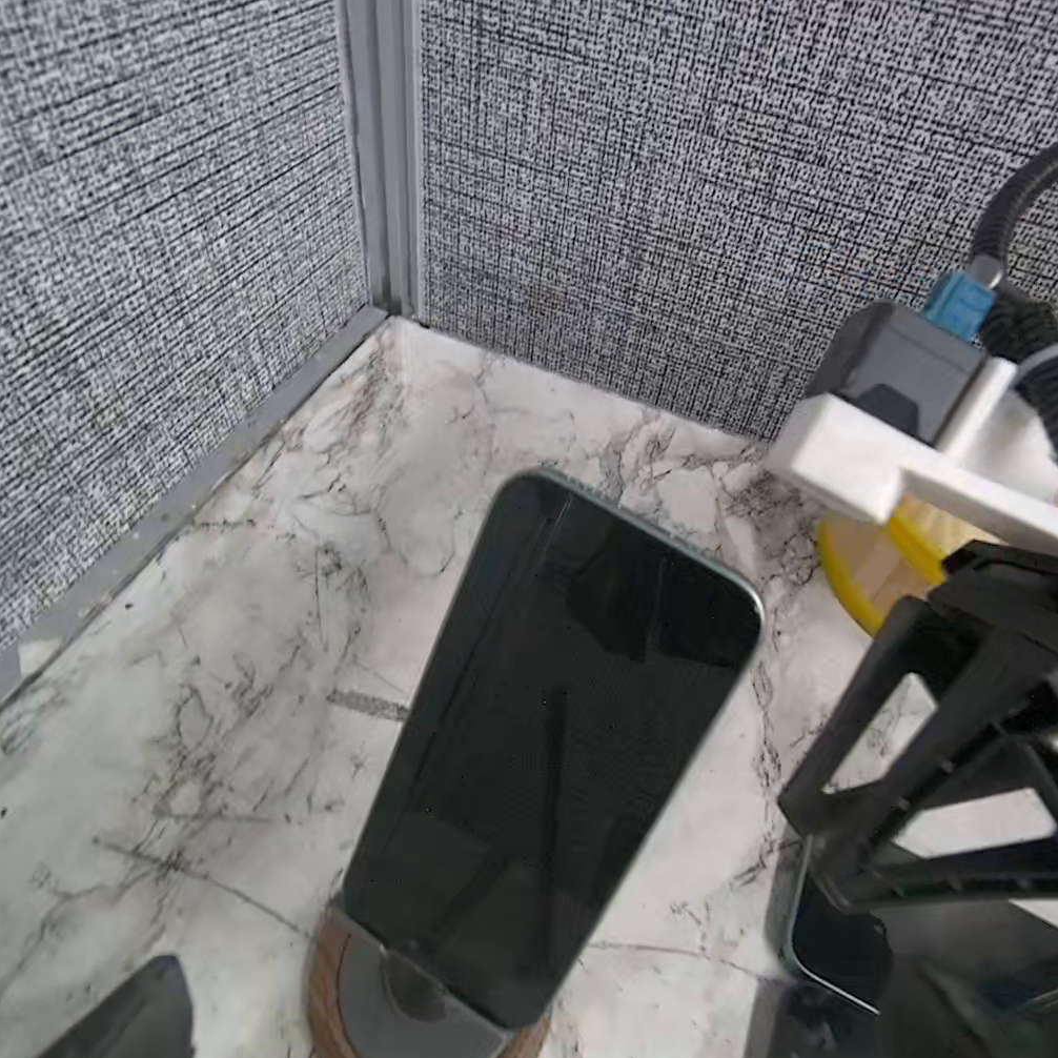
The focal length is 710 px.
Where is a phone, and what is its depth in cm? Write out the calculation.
Location: (598, 639)
Opposite edges: (418, 690), (655, 819)
Size in pixels = √((655 - 418)² + (819 - 690)²) = 270 px
Real size ≈ 6.9 cm
Depth = focal length · real size / size in pixels = 710 · 6.9 / 270 = 18.1 cm
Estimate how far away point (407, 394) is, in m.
0.490
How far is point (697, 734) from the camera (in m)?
0.167
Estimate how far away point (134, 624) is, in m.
0.356
